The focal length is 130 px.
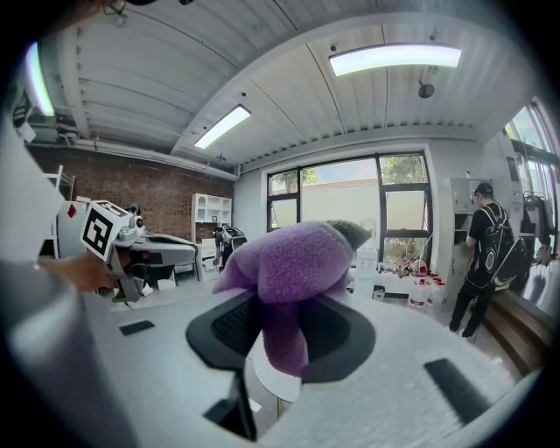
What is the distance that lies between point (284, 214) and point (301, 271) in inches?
130.65

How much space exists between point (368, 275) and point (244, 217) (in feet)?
10.736

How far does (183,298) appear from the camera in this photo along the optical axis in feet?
5.864

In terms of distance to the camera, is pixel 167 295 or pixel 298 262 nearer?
pixel 298 262

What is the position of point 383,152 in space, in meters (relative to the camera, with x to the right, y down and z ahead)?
(2.014, -1.333, 2.035)

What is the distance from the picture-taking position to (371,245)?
180.2 cm

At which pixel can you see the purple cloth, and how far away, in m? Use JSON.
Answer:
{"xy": [292, 262], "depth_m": 0.077}

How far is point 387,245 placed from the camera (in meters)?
2.032

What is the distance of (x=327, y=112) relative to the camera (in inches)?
64.27

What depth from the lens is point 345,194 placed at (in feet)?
8.423

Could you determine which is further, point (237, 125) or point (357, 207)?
point (357, 207)

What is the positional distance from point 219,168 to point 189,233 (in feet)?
6.615

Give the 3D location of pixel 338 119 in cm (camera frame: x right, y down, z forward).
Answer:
(93.8, -166.3, 175.6)

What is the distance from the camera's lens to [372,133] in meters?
1.821

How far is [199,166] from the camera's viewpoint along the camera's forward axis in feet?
8.931

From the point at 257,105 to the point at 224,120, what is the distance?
56.3cm

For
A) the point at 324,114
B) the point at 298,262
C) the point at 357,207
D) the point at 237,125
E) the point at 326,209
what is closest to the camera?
the point at 298,262

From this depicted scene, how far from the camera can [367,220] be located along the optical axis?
180.9 cm
